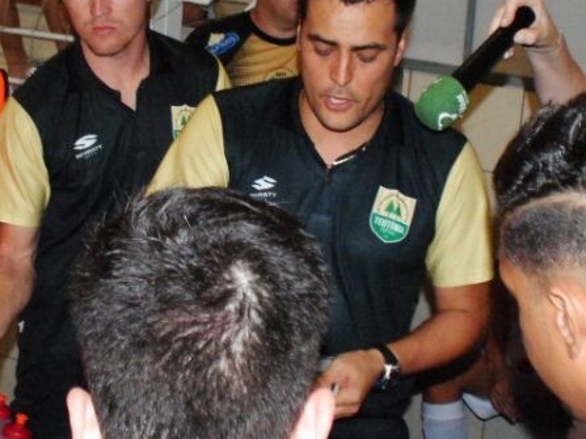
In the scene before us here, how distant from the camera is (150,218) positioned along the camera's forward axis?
135 centimetres

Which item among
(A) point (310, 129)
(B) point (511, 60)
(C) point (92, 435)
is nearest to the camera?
(C) point (92, 435)

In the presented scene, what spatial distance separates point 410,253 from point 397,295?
12cm

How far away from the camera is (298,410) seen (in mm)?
1268

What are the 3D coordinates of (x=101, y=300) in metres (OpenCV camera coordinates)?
(-0.22, 0.09, 1.28)

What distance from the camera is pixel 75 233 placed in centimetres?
351

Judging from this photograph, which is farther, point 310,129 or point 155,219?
point 310,129

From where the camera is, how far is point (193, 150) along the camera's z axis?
297cm

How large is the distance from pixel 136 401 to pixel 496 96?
4277mm

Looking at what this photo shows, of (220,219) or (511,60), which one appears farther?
(511,60)

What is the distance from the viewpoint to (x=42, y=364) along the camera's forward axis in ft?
11.6

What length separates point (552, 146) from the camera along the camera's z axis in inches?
70.7

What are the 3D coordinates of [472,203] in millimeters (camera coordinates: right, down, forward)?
(474, -43, 2984)

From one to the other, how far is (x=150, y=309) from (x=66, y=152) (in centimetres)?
226

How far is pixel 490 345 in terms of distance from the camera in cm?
521

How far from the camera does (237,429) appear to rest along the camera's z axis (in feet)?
3.95

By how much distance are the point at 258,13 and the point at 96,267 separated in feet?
12.8

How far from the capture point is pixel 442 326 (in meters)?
2.90

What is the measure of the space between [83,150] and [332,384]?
1324mm

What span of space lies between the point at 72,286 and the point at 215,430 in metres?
0.30

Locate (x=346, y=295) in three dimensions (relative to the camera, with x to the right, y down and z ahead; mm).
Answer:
(138, 195, 2932)

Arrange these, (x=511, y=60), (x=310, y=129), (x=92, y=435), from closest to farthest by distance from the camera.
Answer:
(x=92, y=435) → (x=310, y=129) → (x=511, y=60)
